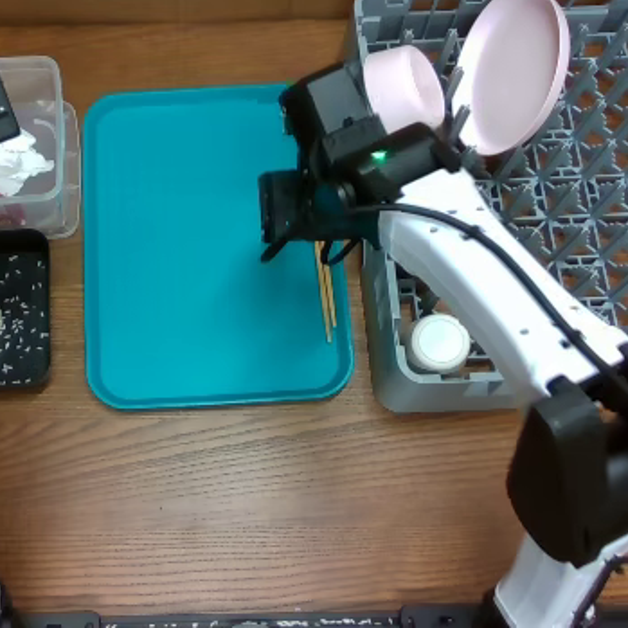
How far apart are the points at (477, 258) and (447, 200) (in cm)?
5.2
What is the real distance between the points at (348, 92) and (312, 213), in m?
0.12
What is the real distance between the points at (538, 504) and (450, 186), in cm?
21.0
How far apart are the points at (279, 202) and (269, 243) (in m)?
0.04
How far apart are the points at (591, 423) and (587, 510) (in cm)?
5.7
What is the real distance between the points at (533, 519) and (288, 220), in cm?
34.4
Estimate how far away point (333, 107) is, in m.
0.63
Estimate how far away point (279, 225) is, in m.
0.75
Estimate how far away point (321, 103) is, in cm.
62.6
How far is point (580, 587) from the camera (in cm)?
55.8
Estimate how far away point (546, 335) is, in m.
0.47
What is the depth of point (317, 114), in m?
0.64
